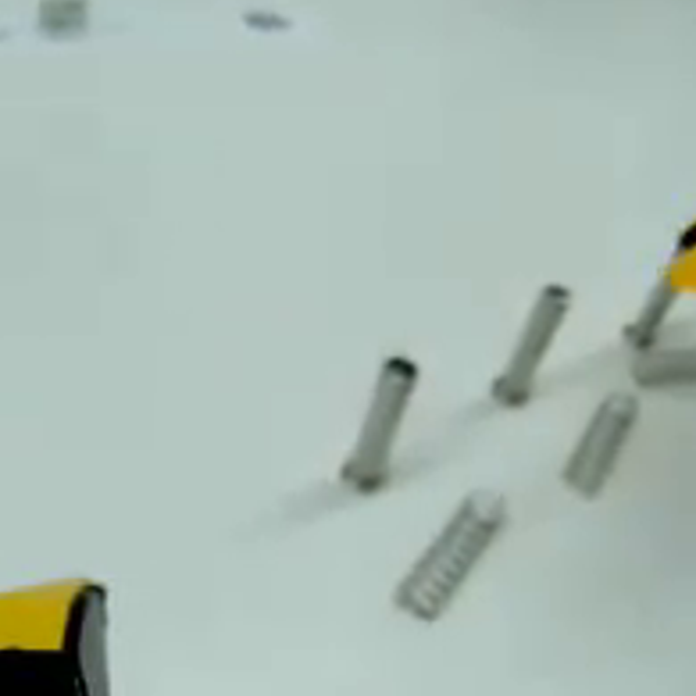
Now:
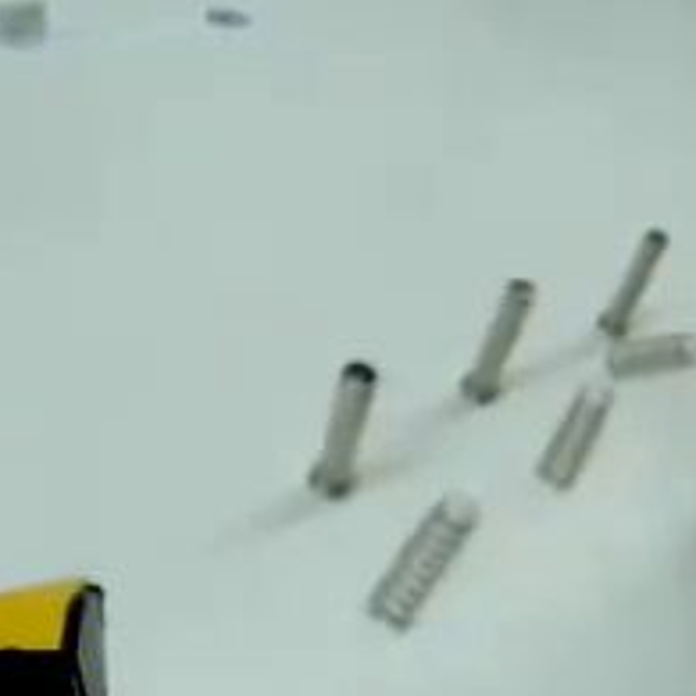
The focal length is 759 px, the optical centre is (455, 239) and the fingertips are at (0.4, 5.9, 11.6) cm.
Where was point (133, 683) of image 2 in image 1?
[154, 669]
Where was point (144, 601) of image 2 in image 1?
[161, 592]
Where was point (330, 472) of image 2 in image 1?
[362, 466]
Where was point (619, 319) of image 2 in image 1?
[645, 330]
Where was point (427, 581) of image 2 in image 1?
[454, 577]
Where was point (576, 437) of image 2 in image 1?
[601, 443]
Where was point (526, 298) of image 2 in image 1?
[562, 303]
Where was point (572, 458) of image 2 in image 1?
[598, 464]
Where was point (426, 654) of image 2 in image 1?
[450, 651]
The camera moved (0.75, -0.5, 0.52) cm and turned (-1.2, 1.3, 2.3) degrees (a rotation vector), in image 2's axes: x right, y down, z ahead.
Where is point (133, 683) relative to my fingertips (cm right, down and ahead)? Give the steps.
Match in image 1: (154, 669)
Lens distortion: too large to triangulate
Estimated depth ~ 18.0 cm
Right of the camera ~ -9.4 cm
Down from the camera ~ 13.0 cm
Offset = (right, down, depth) - fingertips = (-9.4, 13.0, 18.0) - (0.4, 5.9, 11.6) = (-9.8, 7.1, 6.4) cm
Between the fingers? no
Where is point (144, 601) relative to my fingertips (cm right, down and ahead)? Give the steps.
Match in image 1: (161, 592)
Lens distortion: too large to triangulate
Estimated depth ~ 20.3 cm
Right of the camera ~ -9.7 cm
Down from the camera ~ 11.3 cm
Offset = (right, down, depth) - fingertips = (-9.7, 11.3, 20.3) - (0.4, 5.9, 11.6) = (-10.1, 5.4, 8.7) cm
Between the fingers? no
